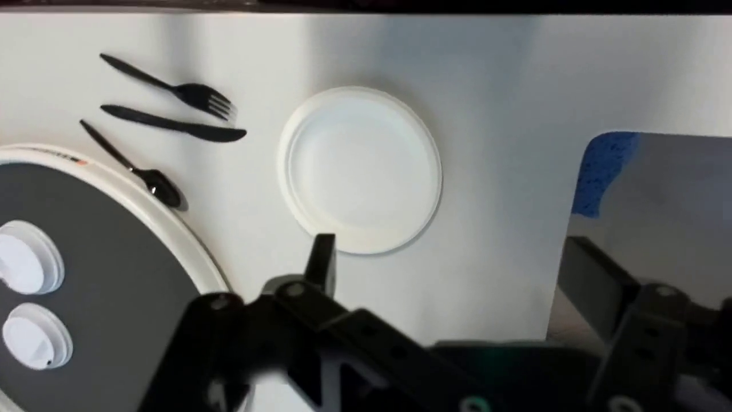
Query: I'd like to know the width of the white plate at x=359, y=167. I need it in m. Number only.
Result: 0.148
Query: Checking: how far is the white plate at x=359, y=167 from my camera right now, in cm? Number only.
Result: 37.9
